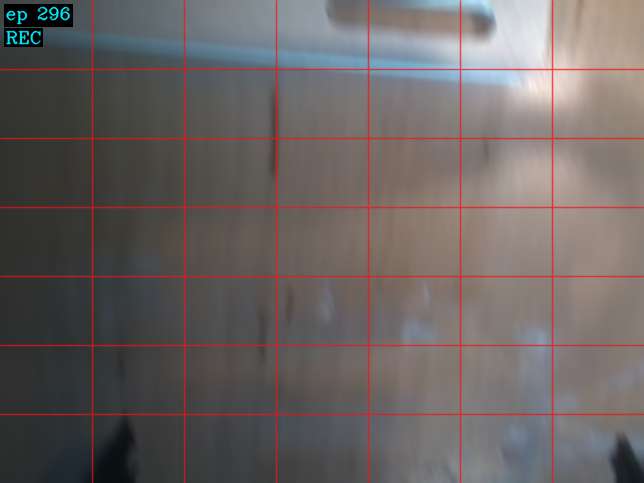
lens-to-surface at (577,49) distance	16.0 cm
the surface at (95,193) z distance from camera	16.3 cm
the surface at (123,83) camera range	15.9 cm
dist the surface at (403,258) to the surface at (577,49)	5.2 cm
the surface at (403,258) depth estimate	16.6 cm
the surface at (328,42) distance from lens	15.6 cm
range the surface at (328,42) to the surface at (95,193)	5.2 cm
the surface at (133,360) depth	16.9 cm
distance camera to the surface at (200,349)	16.9 cm
